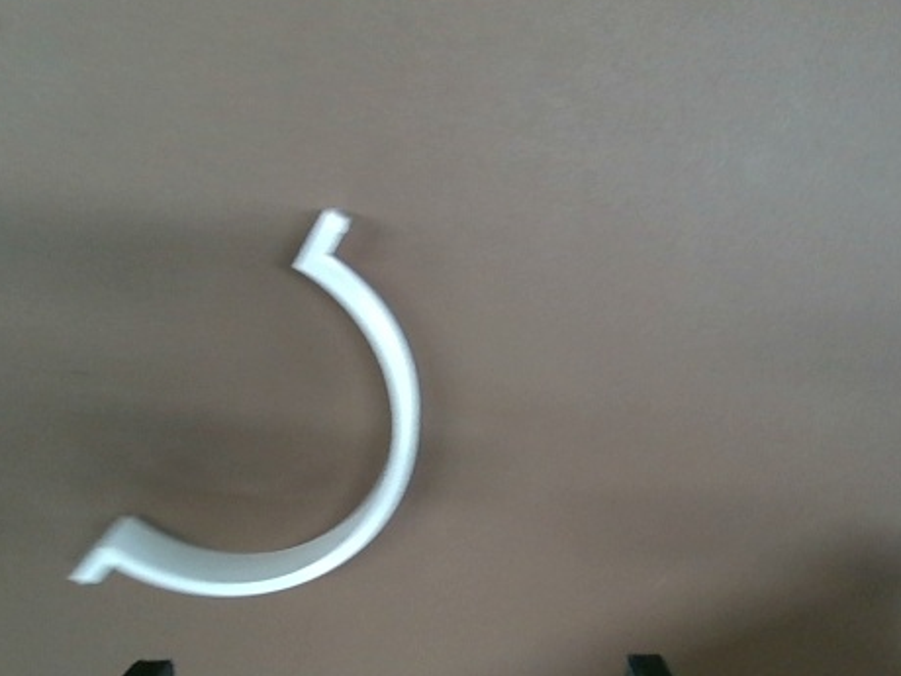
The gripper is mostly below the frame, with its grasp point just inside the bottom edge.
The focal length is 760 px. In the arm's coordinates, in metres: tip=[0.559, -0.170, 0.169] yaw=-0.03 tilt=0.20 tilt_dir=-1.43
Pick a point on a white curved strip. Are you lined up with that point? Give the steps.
White curved strip: at (136, 549)
Where the gripper would land: (413, 428)
Gap right in the image ≈ -0.123 m
Gap up in the image ≈ -0.051 m
Image right, in the arm's axes = (cos(yaw), sin(yaw)) = (cos(-0.03), sin(-0.03)) = (1.000, -0.030)
Image up, in the arm's axes = (-sin(yaw), cos(yaw)) = (0.030, 1.000)
Move = gap right · image right + gap up · image up = -0.123 · (1.000, -0.030) + (-0.051) · (0.030, 1.000) = (-0.125, -0.047) m
New position = tip + move = (0.559, -0.170) + (-0.125, -0.047) = (0.434, -0.217) m
Length of the move = √((-0.125)² + (-0.047)²) = 0.134 m
Lined up (within 0.02 m)? 0.134 ≥ 0.02, so no
